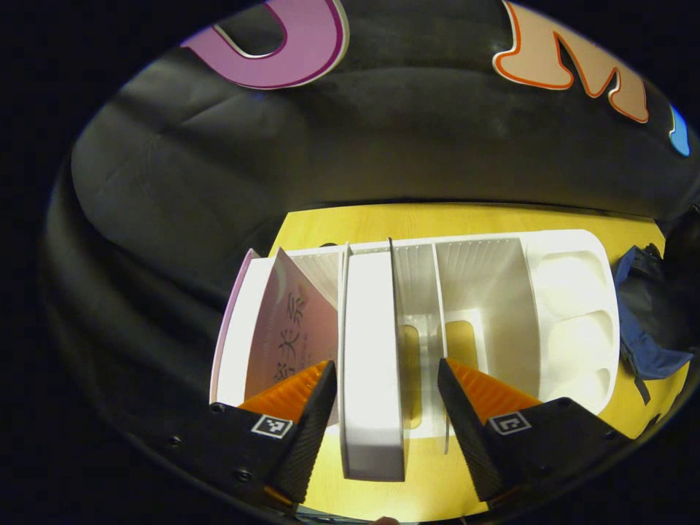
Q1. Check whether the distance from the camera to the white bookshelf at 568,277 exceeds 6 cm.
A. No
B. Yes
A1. B

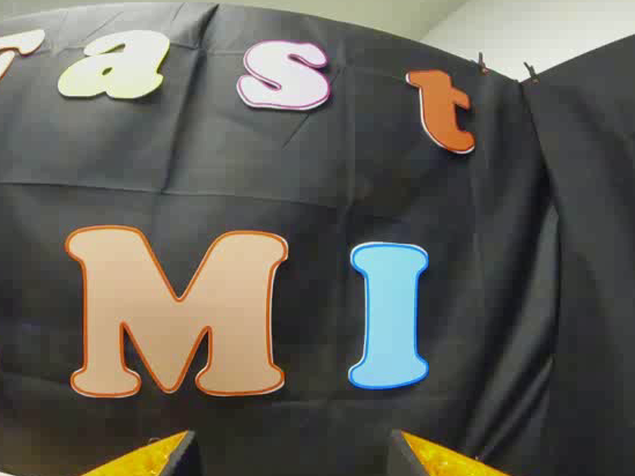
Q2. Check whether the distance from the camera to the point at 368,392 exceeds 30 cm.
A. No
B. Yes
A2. B

